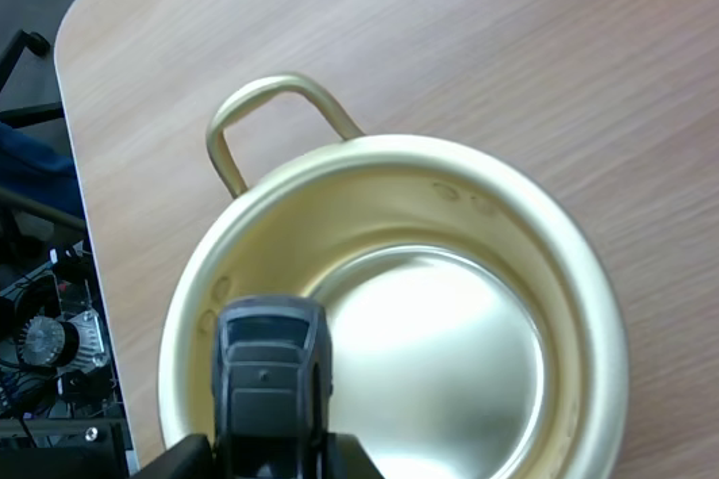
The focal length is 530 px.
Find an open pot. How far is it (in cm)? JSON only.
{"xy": [596, 349], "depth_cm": 15.1}
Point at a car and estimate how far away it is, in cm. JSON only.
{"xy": [273, 375], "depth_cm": 10.5}
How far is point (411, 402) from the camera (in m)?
0.236
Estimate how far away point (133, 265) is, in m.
0.321
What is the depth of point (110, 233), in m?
0.334
